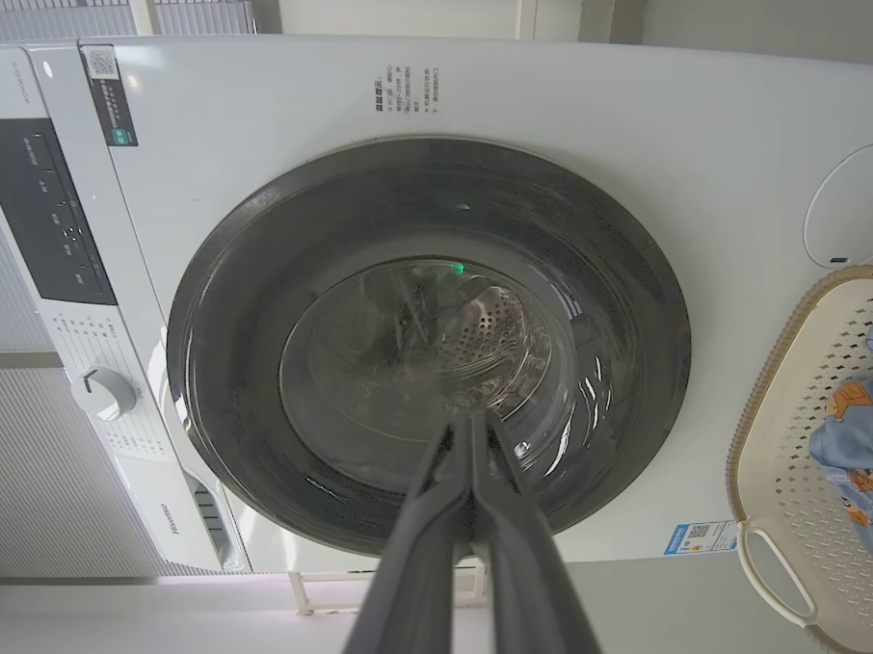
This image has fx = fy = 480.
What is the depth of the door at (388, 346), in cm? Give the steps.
Actual span ≈ 45.1 cm
Edge pixels: (170, 375), (685, 307)
Span in pixels = √((685 - 170)² + (375 - 307)²) = 519 px
Depth = focal length · actual span / span in pixels = 480 · 45.1 / 519 = 41.7 cm
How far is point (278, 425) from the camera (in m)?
0.478
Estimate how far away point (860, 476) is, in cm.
41.0
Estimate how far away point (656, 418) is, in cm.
48.0
